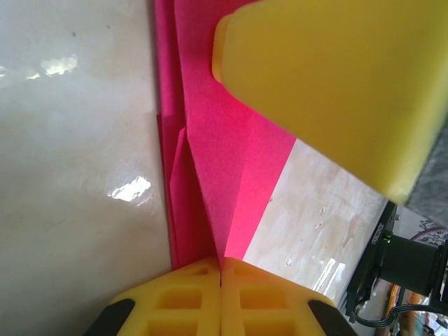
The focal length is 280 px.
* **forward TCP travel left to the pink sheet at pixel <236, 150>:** 0.012 metres.
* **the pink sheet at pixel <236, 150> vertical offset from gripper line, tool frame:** Up 0.039 metres.
